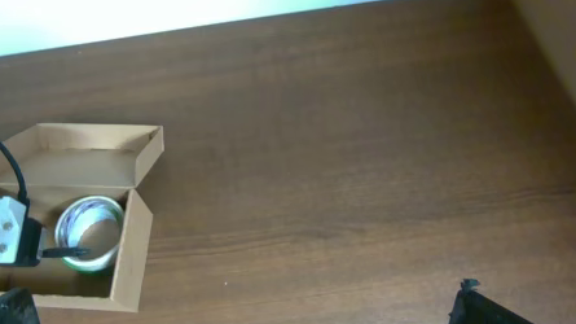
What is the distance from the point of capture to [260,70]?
713 mm

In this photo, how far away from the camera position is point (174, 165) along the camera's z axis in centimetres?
62.4

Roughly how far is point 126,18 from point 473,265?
0.660 metres

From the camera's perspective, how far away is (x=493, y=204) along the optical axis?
62.1 centimetres

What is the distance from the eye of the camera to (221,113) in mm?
670

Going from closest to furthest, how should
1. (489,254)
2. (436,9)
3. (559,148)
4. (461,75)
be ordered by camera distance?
(489,254), (559,148), (461,75), (436,9)

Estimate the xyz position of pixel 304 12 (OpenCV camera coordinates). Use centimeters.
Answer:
(2.9, -27.7, 77.9)

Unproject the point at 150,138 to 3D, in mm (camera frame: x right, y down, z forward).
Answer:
(-208, -36, 618)

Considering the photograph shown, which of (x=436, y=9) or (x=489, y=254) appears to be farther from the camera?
(x=436, y=9)

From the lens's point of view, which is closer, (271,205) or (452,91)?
(271,205)

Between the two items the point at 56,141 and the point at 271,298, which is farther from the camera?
the point at 56,141

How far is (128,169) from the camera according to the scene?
1.824ft

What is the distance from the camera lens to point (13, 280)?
1.745 ft

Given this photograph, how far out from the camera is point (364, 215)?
602mm

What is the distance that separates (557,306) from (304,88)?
45.3cm

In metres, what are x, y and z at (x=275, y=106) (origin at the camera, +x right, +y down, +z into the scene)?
(-0.023, -0.089, 0.681)

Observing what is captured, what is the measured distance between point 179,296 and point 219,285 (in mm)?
54

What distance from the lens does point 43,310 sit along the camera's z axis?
20.45 inches

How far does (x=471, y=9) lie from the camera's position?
0.797 m

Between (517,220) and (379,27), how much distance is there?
0.388 m

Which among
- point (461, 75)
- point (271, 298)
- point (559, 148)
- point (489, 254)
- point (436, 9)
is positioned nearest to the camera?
point (271, 298)

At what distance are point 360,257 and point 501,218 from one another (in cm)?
20.7

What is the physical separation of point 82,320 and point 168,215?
0.174m
